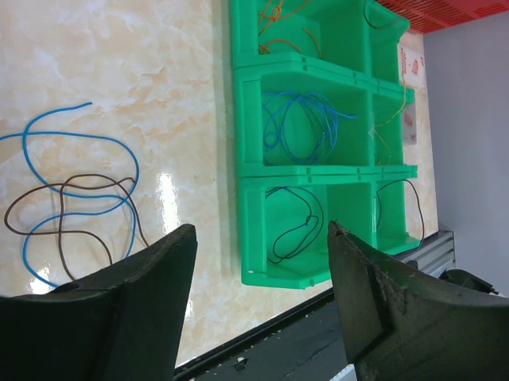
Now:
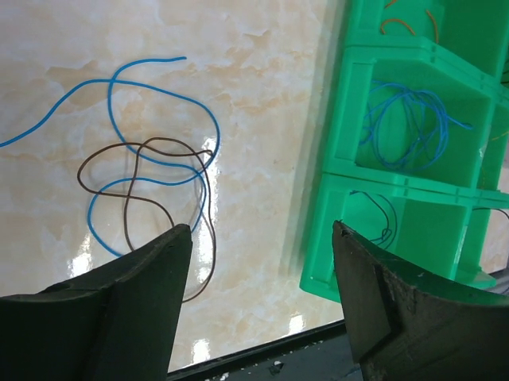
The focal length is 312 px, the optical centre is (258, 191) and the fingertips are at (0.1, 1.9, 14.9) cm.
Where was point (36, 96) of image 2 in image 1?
out of view
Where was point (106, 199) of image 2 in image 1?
[38, 238]
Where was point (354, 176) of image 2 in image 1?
[264, 175]
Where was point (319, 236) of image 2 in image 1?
[247, 234]
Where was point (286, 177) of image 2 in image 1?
[209, 188]
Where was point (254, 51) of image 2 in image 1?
[154, 87]
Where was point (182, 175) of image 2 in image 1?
[109, 204]
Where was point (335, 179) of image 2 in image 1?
[249, 181]
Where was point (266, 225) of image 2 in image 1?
[199, 234]
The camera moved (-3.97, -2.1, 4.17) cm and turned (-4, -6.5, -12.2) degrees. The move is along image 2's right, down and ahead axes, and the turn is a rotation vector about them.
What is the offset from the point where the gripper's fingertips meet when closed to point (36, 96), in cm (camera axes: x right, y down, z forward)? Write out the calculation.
Same point in image 1: out of view, so can't triangulate
Depth by eye ~ 19.8 cm
Right of the camera ~ -14.3 cm
Down from the camera ~ -6.1 cm
From the fingertips = (right, down, depth) - fingertips = (-14.3, -6.1, 19.8) - (0.1, 1.9, 14.9) = (-14.4, -8.0, 4.9) cm
Between the fingers? no
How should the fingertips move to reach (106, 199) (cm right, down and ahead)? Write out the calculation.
Same point in image 1: (38, 238)
Lens distortion: small
Corrected for the turn = (38, 238) rotated by (4, 6.5, 12.2) degrees = (85, 173)
Disparity in y = 173 - 199 = -26 px
Pixels from centre = 173 - 191 = -18 px
Depth = (focal length * move down - pixels from centre * move ahead) / disparity = (312 * (-2.1) - (-18) * 4.17) / (-26) = (-655.2 - (-75.06)) / (-26) = -580.14 / (-26) = 22.3 cm
Right of the camera = (x - centre x) * depth / focal length = (106 - 258) * 22.3 / 312 = -10.9 cm
Down from the camera = (y - centre y) * depth / focal length = (199 - 191) * 22.3 / 312 = 0.6 cm
From the fingertips = (right, down, depth) - fingertips = (-10.9, 0.6, 22.3) - (0.1, 1.9, 14.9) = (-11.0, -1.3, 7.4) cm
Between the fingers? no
